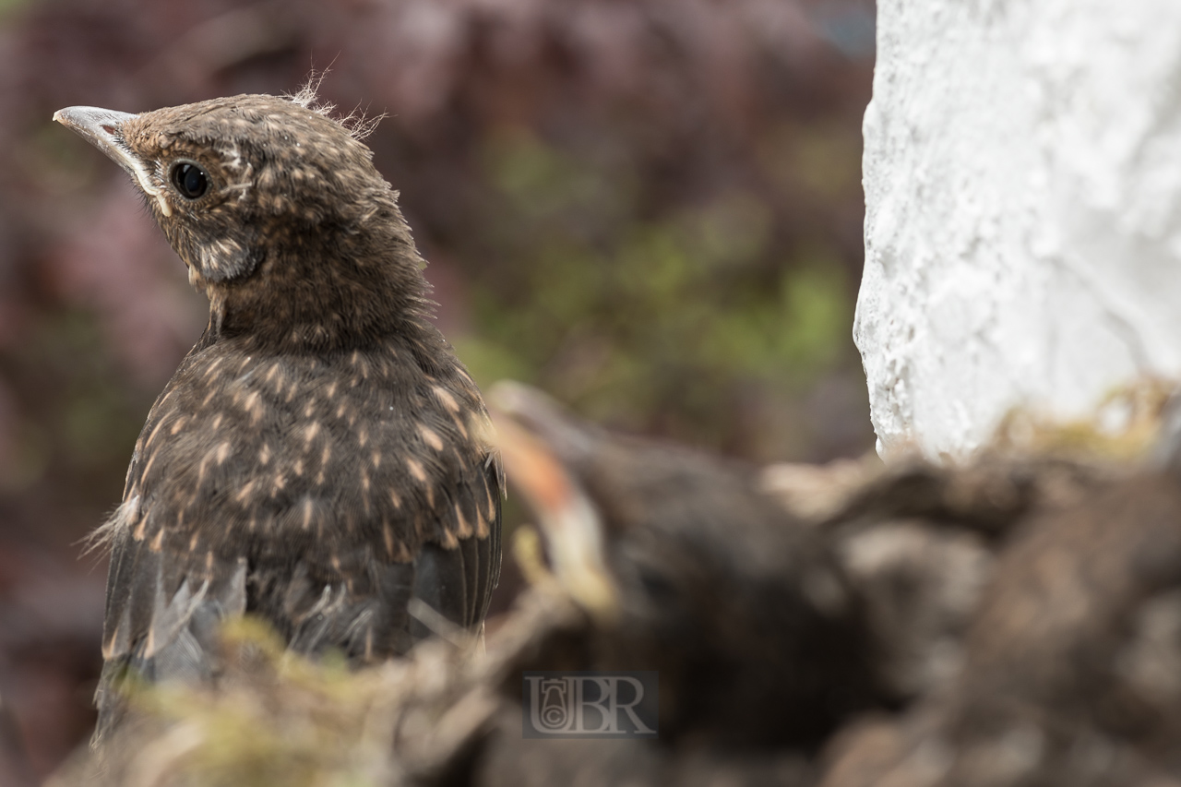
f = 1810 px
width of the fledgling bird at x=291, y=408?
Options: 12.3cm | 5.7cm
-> 5.7cm
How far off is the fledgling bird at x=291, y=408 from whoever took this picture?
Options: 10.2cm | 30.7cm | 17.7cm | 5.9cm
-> 30.7cm
